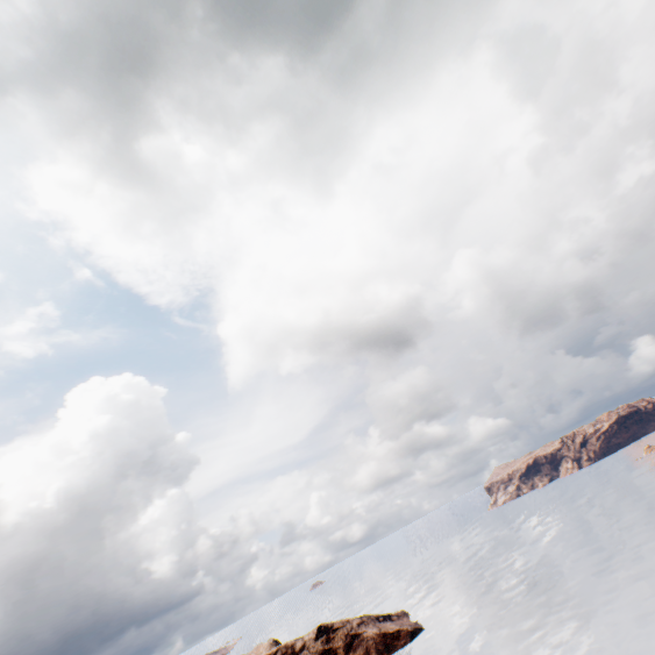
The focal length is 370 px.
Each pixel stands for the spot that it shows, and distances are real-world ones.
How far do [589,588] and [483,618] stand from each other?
20.6 metres

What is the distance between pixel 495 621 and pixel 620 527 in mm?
34294

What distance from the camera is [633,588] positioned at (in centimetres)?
5167

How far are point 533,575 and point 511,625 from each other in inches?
789

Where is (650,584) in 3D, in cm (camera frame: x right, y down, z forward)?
(4416, 3447, 5010)

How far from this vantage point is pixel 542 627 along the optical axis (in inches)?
2162

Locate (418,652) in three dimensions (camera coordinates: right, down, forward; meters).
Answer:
(17.28, 59.32, 70.95)

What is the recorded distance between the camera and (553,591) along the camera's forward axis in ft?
211

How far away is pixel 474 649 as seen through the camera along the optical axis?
59945mm

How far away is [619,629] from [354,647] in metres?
54.1

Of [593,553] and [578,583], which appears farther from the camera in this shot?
[593,553]

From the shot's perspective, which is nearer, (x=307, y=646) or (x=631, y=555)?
(x=631, y=555)

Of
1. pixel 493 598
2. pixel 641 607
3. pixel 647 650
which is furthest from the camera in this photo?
pixel 493 598

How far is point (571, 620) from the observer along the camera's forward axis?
5238 centimetres

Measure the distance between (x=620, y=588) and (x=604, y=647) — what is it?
14.6 m

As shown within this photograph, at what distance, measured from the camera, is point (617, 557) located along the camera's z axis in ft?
208

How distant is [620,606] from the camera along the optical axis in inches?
1933

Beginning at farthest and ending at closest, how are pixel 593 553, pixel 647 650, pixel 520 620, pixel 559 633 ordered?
pixel 593 553 → pixel 520 620 → pixel 559 633 → pixel 647 650

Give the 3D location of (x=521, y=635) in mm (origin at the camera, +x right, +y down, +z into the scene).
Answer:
(29144, 45168, 56004)

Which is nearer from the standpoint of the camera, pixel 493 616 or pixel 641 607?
pixel 641 607

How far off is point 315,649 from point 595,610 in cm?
5624

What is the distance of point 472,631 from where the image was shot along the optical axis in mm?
66746

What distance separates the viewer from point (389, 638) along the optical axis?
78912mm
